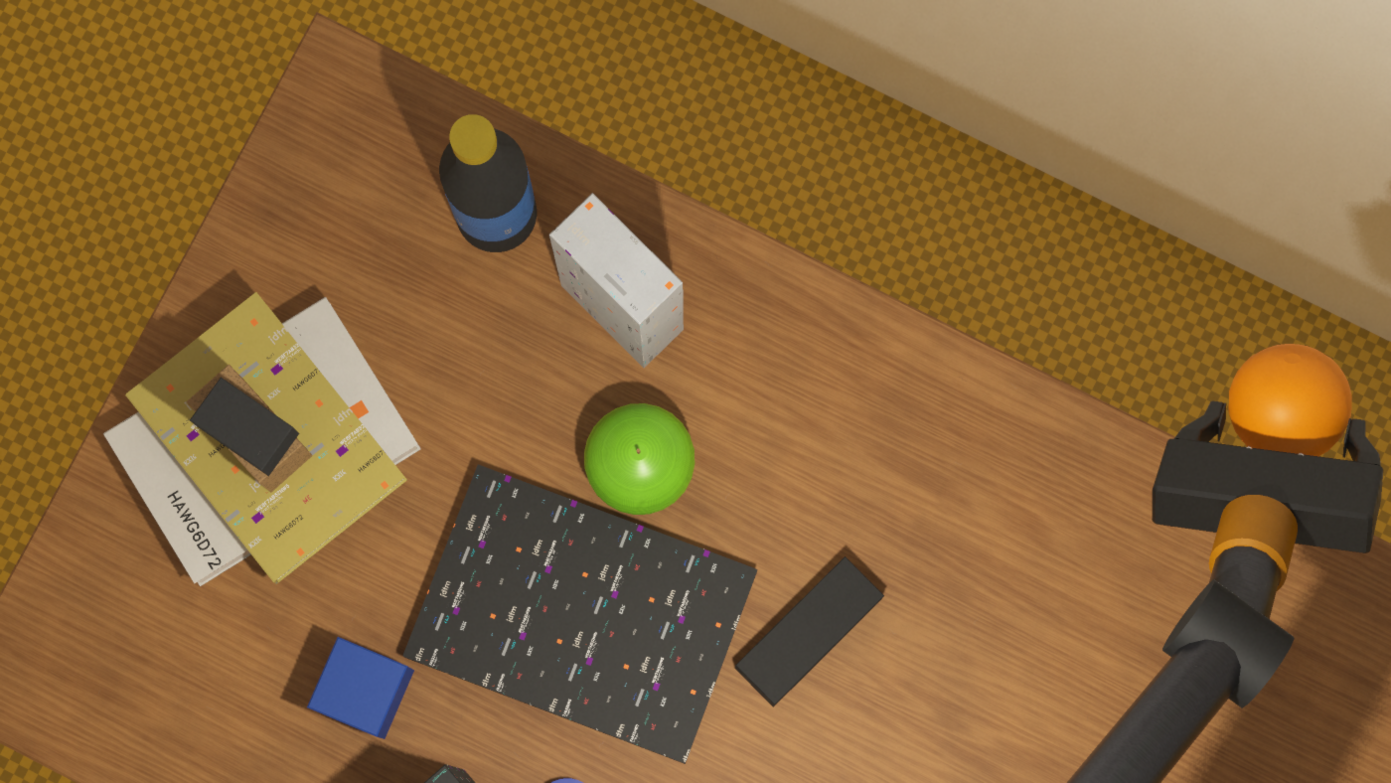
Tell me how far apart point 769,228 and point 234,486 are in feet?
3.054

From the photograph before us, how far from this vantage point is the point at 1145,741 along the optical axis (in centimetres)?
167.2

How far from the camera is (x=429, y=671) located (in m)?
2.033

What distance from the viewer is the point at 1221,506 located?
184.8 centimetres

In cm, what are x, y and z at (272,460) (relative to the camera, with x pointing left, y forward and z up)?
(28.9, 193.4, -4.7)

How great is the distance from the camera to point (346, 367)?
6.699ft

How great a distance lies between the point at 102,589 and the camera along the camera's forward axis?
204.2 cm

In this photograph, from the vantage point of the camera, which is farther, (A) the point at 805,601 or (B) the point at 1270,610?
(A) the point at 805,601

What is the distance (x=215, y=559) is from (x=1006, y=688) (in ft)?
1.884

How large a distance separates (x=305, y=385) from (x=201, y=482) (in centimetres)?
10.1

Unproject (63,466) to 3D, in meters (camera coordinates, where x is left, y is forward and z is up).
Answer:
(0.622, 2.782, -0.074)

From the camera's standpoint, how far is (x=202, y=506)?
202.6 cm

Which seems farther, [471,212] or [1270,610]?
[471,212]

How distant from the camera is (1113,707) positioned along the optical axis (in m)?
2.030

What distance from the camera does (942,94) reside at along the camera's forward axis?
2747 millimetres

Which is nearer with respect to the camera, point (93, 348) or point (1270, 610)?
point (1270, 610)

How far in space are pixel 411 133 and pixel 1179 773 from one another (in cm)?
72.8
